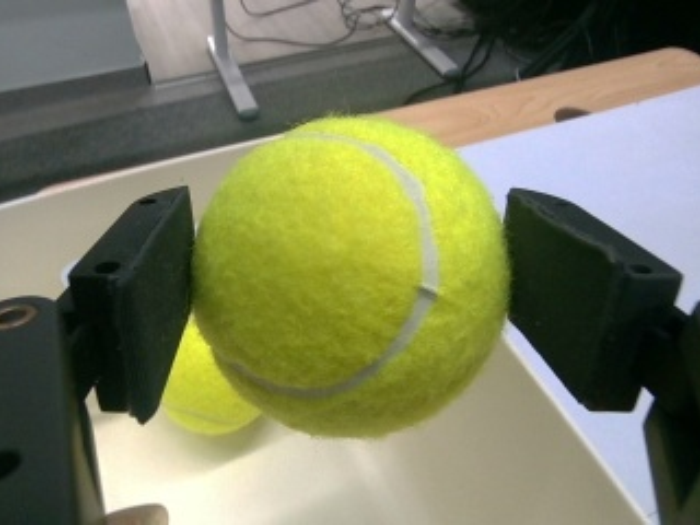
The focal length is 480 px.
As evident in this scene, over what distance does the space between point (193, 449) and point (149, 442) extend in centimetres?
2.5

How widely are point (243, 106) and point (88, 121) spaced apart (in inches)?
19.58

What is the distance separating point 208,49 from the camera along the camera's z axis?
176.4 cm

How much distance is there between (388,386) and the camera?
3.58 inches

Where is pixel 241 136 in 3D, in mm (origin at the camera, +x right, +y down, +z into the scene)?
(-342, -395, 1463)

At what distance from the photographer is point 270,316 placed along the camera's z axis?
0.09 meters

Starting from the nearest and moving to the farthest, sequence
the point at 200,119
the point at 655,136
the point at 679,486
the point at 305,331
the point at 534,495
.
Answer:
the point at 679,486
the point at 305,331
the point at 534,495
the point at 655,136
the point at 200,119

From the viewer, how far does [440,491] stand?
222 mm

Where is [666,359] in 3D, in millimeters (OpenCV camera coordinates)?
(50, 15, 78)

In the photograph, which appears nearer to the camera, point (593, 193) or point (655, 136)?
point (593, 193)

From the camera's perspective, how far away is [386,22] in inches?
78.38

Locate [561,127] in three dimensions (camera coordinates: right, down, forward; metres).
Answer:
(0.208, -0.133, 0.483)

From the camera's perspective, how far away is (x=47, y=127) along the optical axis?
140.5 cm

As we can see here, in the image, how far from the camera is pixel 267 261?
90 millimetres

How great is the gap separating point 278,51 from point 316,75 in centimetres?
22.0

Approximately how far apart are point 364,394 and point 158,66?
1876 mm

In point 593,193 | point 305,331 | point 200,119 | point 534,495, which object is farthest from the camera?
point 200,119

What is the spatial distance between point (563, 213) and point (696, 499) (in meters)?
0.05

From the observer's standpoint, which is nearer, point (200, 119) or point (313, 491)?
point (313, 491)

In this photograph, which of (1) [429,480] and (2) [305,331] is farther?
(1) [429,480]

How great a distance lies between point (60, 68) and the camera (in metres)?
1.42

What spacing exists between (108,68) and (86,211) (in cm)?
160.3

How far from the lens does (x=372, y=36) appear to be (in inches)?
76.82
